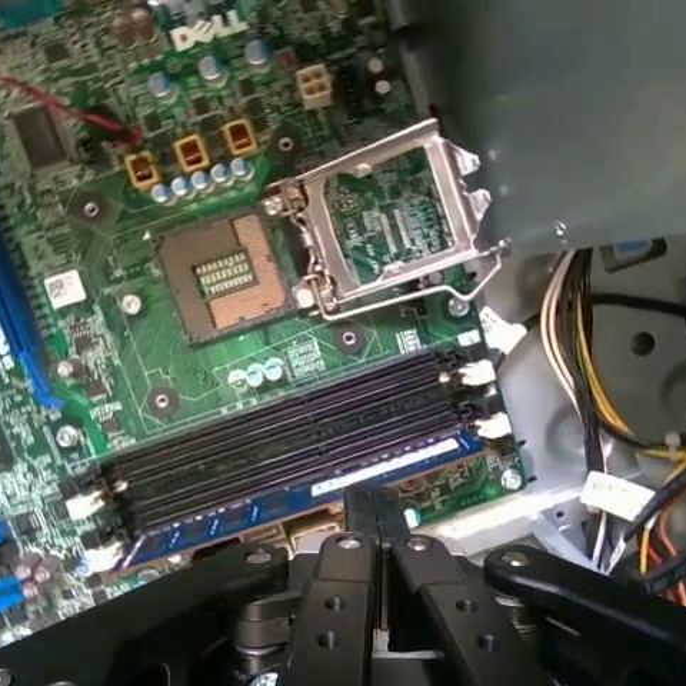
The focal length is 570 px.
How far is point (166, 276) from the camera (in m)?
0.207
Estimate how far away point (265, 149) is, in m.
0.206
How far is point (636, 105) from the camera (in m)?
0.102
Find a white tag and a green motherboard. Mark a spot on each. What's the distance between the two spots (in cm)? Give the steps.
White tag: pixel (610, 493), depth ≈ 20.3 cm
Green motherboard: pixel (156, 275), depth ≈ 21.0 cm
Offset across the image ≈ 18.4 cm
Depth offset = 21.0 − 20.3 = 0.7 cm
Distance = √(offset across the image² + depth offset²) = √(18.4² + 0.7²) = 18.4 cm
